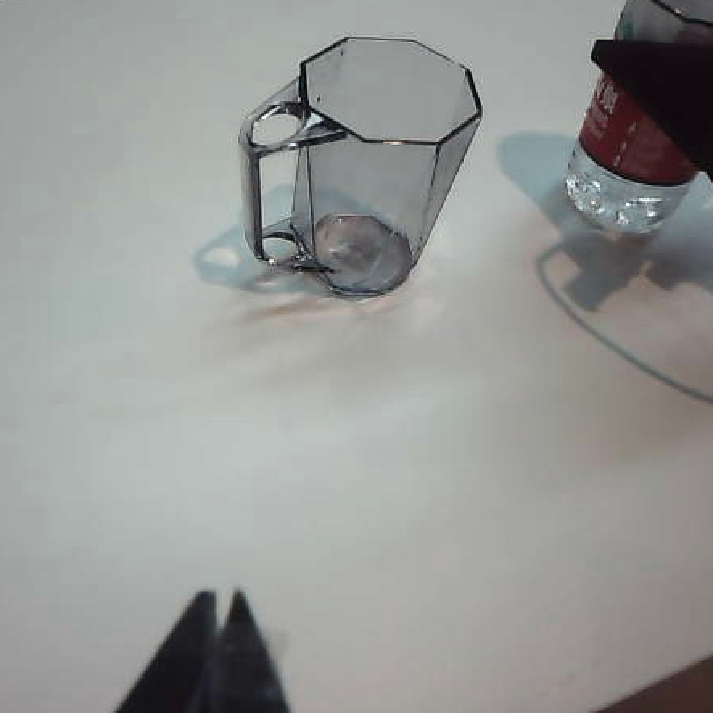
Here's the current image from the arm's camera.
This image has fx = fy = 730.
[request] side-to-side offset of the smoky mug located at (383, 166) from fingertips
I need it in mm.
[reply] Right by 46 millimetres
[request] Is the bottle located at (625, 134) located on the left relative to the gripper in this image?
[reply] No
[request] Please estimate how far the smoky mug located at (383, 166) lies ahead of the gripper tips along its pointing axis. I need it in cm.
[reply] About 23.9 centimetres
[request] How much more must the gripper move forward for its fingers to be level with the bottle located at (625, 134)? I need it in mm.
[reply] About 311 millimetres
